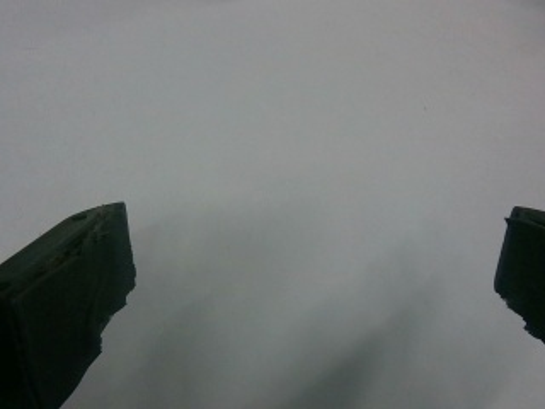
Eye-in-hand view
- Between the spot at pixel (285,370) and the spot at pixel (382,256), which is further from where the shot was taken?
a) the spot at pixel (285,370) b) the spot at pixel (382,256)
- b
- Give me the depth of the spot at pixel (22,17).
a) 184 millimeters b) 110 millimeters
- a
- Is the spot at pixel (493,358) or the spot at pixel (237,40) the nearer one?
a) the spot at pixel (237,40) b) the spot at pixel (493,358)
- b
